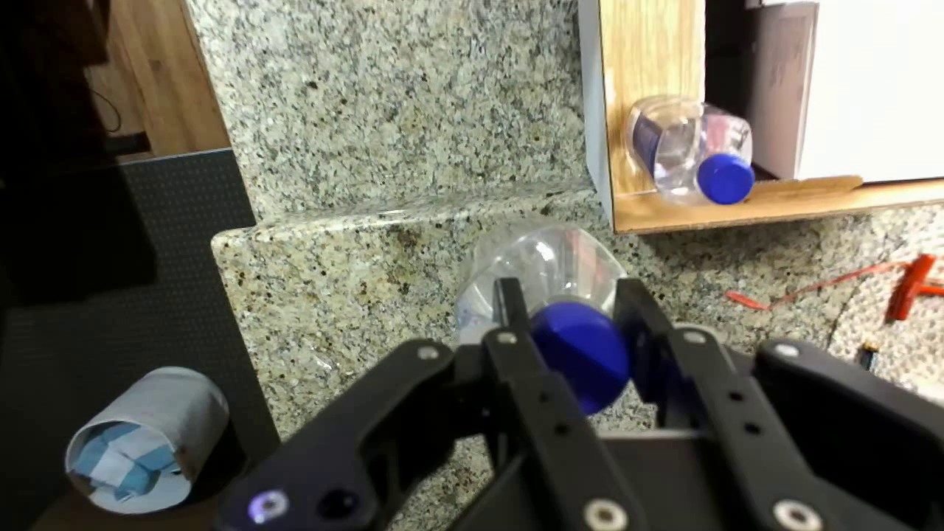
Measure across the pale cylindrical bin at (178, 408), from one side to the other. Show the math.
Physical size ≈ 35.4 cm
Edge pixels: (115, 400), (191, 492)
Size in the image = √((191 − 115)² + (492 − 400)²) = 119 px
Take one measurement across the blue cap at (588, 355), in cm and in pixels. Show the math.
Physical size ≈ 3.1 cm
Edge pixels: (550, 304), (619, 396)
Size in the image = √((619 − 550)² + (396 − 304)²) = 115 px
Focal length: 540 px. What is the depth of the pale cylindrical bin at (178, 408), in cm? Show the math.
Distance from the camera = focal length × physical size / size in the image = 540 × 35.4 / 119 = 160.6 cm
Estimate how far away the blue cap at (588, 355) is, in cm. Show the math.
Distance from the camera = focal length × physical size / size in the image = 540 × 3.1 / 115 = 14.6 cm
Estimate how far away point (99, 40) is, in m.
1.437
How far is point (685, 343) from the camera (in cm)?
12.7
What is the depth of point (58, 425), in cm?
195.6
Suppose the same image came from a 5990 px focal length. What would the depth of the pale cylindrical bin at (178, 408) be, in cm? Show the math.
Distance from the camera = focal length × physical size / size in the image = 5990 × 35.4 / 119 = 1781.9 cm
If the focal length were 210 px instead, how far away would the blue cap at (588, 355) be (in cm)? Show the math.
Distance from the camera = focal length × physical size / size in the image = 210 × 3.1 / 115 = 5.7 cm
